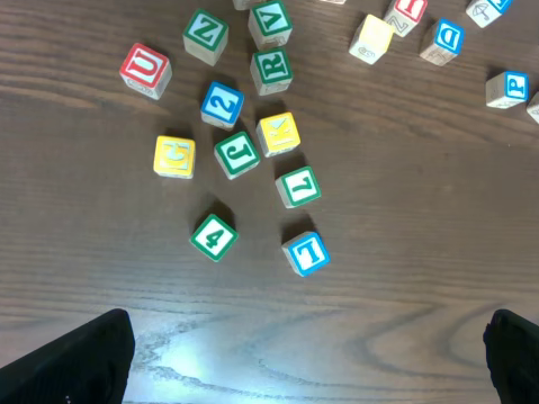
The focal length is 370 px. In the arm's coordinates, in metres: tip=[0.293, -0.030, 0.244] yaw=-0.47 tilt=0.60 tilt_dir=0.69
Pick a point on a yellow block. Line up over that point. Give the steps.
Yellow block: at (174, 154)
Going straight down, the gripper lands at: (233, 261)
Gap right in the image: about -0.052 m
Gap up in the image: about 0.090 m
Image right, in the arm's axes = (cos(yaw), sin(yaw)) = (cos(-0.47), sin(-0.47)) = (0.892, -0.453)
Image up, in the arm's axes = (-sin(yaw), cos(yaw)) = (0.453, 0.892)
Move = gap right * image right + gap up * image up = -0.052 * (0.892, -0.453) + 0.090 * (0.453, 0.892) = (-0.006, 0.104) m
New position = tip + move = (0.293, -0.030) + (-0.006, 0.104) = (0.287, 0.074) m
Length of the move = sqrt((-0.006)^2 + 0.104^2) = 0.104 m
Lined up before moving (within 0.02 m)? 0.104 >= 0.02, so no
